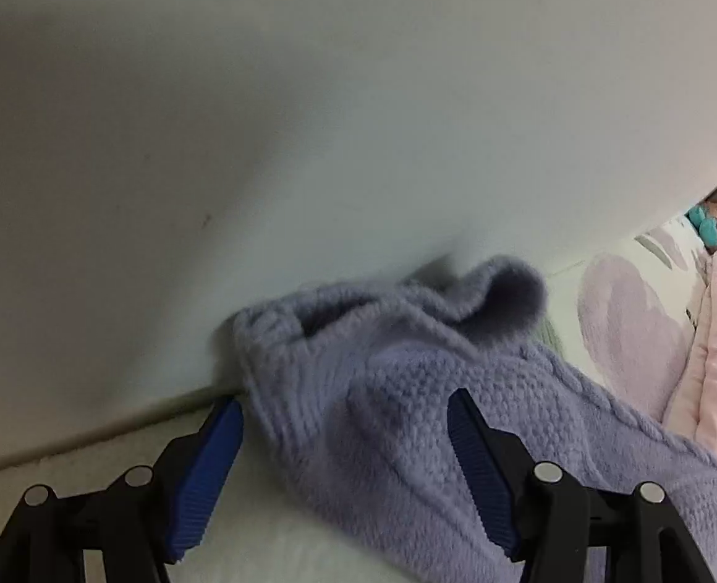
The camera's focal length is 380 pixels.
point (x=455, y=555) or point (x=589, y=392) farther away	point (x=589, y=392)
camera depth of point (x=411, y=363)	5.5 inches
point (x=297, y=448) range from camera	4.3 inches
point (x=230, y=535) camera distance	3.8 inches
farther from lens, point (x=221, y=429) or point (x=395, y=436)	point (x=395, y=436)
point (x=411, y=363) distance from point (x=221, y=429)	2.9 inches
